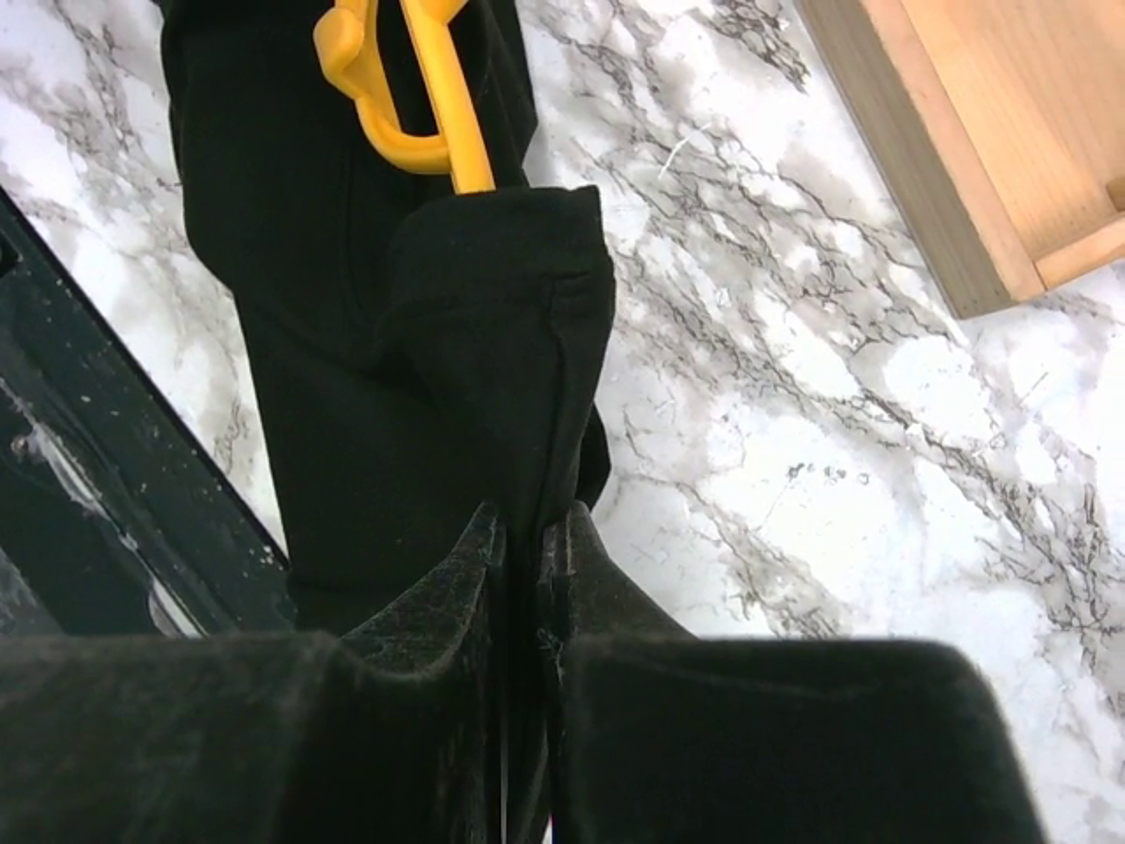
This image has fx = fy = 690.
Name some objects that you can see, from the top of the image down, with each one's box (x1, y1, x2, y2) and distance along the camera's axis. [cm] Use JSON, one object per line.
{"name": "yellow plastic hanger", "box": [313, 0, 494, 193], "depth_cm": 13.5}
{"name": "wooden box", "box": [802, 0, 1125, 316], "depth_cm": 35.2}

